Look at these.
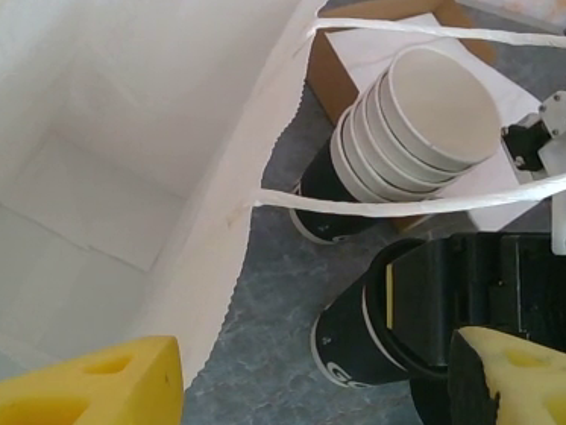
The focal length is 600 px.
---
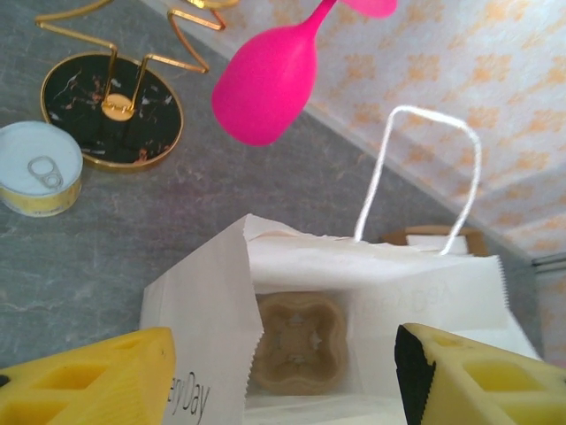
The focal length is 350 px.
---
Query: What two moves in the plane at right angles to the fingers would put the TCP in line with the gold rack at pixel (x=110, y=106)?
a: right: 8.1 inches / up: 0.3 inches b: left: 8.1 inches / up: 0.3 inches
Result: b
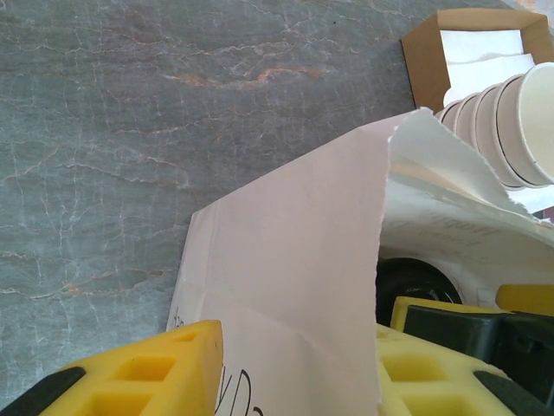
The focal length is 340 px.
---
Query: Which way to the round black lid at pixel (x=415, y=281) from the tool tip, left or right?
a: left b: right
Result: b
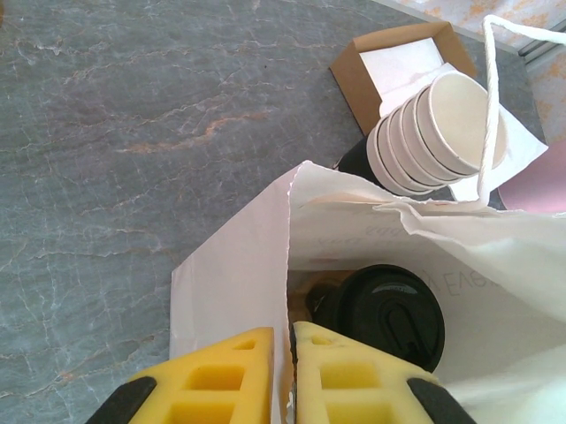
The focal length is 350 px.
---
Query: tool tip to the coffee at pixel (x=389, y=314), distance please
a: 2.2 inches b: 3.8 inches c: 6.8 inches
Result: c
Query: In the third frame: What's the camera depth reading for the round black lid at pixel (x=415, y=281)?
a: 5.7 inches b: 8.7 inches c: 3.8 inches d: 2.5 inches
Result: b
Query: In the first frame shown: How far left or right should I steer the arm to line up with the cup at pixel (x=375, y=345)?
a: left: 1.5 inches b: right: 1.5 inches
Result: b
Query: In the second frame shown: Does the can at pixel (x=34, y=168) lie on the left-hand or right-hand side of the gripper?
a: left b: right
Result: a
